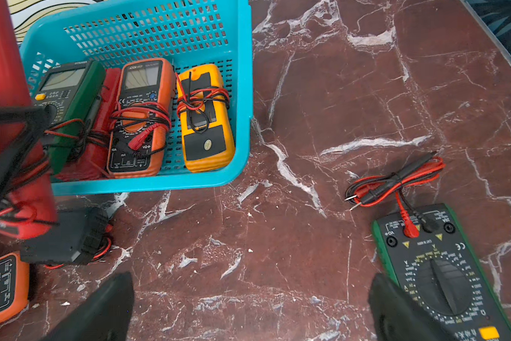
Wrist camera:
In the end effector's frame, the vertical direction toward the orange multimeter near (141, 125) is down.
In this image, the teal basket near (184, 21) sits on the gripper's left.
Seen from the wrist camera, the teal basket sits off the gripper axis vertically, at 6.8 centimeters up.
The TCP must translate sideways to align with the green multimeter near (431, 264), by 17.7 centimeters to the right.
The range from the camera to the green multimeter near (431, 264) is 24.3 centimeters.
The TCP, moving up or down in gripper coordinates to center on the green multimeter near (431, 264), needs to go 11.9 centimeters down.
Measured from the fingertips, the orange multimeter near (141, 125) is 30.6 centimeters away.
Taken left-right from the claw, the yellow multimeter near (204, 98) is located 6.1 centimeters to the left.
